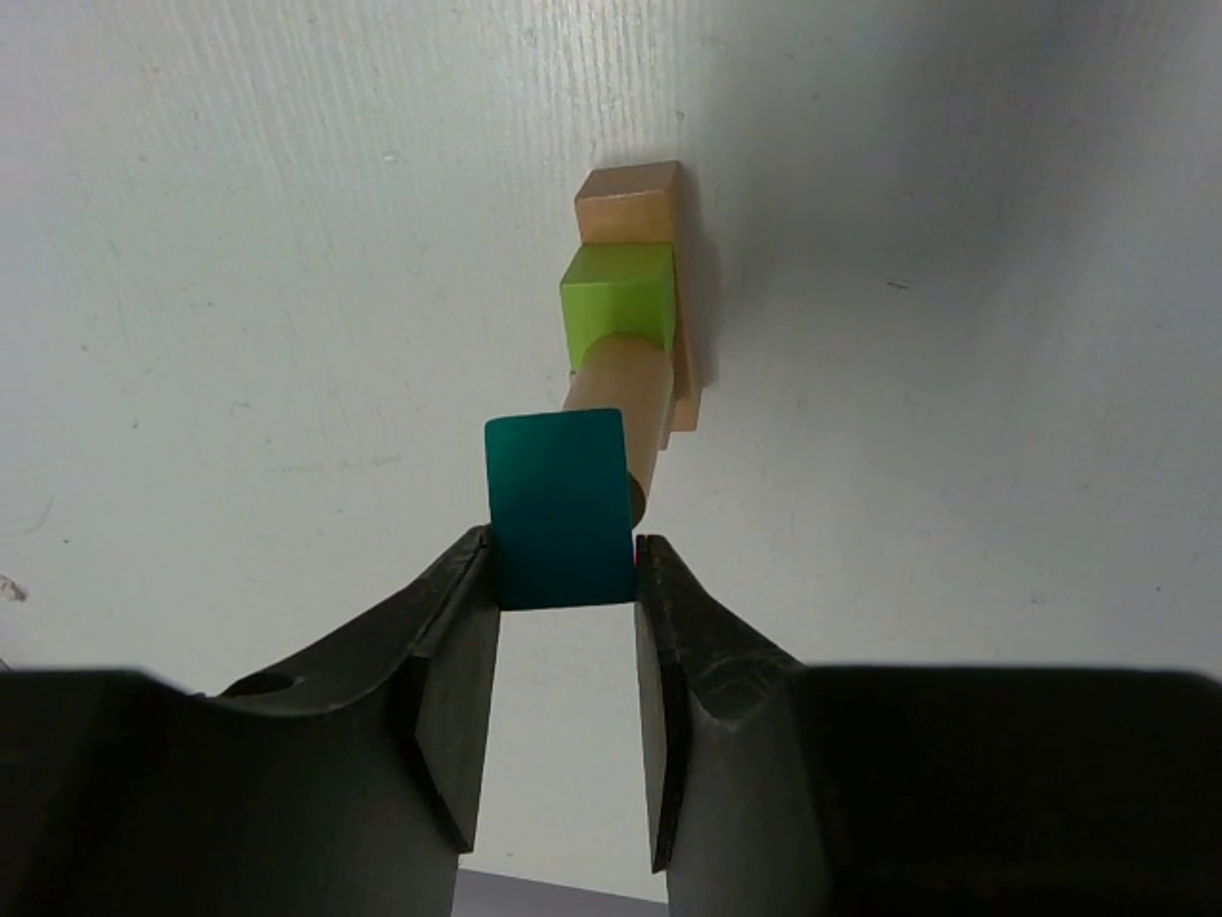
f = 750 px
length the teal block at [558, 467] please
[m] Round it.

0.04

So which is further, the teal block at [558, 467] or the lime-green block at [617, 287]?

lime-green block

